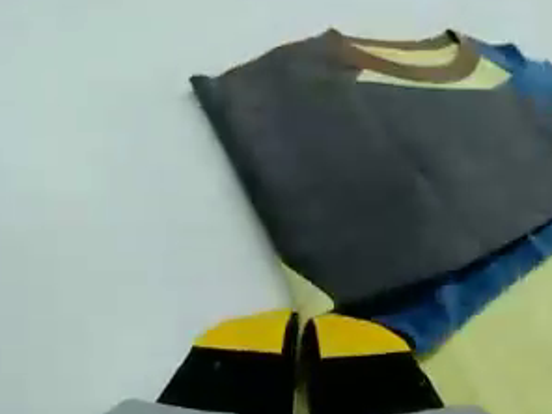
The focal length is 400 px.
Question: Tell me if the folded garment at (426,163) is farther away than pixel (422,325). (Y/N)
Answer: Y

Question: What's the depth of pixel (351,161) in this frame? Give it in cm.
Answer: Looks like 18.5cm.

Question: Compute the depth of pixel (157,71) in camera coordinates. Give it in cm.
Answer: I'd estimate 22.6cm.

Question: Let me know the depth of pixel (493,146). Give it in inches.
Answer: 8.1in, roughly.

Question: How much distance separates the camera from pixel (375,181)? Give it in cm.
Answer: The depth is 17.7cm.

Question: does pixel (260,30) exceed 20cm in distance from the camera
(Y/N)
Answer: Y

